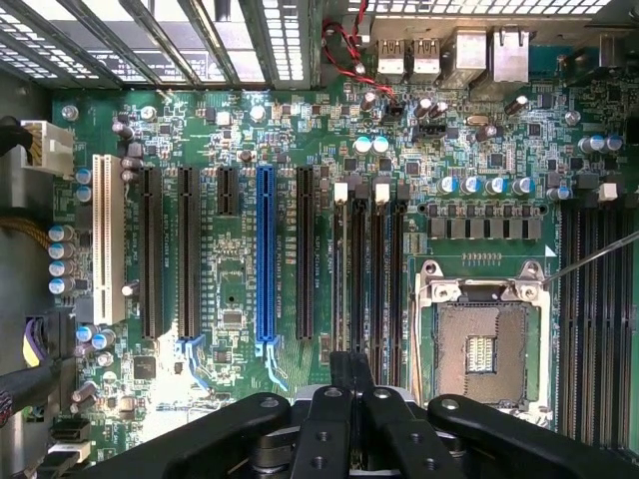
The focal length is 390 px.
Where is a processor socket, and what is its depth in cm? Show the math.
Location: (481, 344)
Endpoints: (433, 341), (550, 341)
Apparent size = 550 − 433 = 117 px
Actual size ≈ 6.5 cm
Distance from the camera = focal length × actual size / apparent size = 390 × 6.5 / 117 = 21.7 cm
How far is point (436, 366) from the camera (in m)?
0.212
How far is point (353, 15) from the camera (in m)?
0.174
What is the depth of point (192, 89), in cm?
21.1
